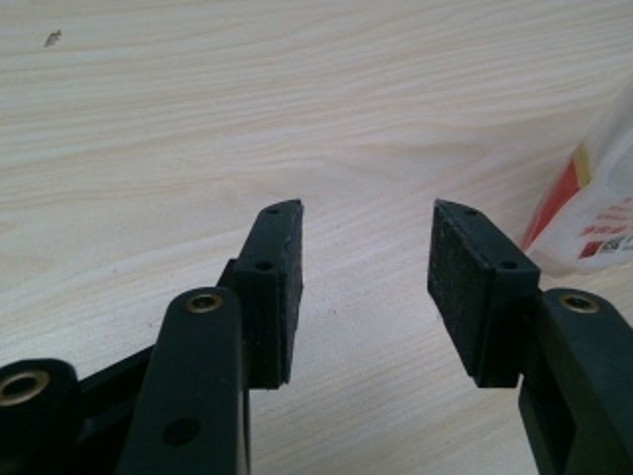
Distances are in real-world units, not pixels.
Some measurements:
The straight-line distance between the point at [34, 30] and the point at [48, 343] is 182 millimeters.
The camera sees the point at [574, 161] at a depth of 134 millimeters.
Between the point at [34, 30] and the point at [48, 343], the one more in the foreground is the point at [48, 343].
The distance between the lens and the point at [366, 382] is 142 millimeters.
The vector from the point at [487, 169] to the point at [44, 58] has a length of 229 millimeters.
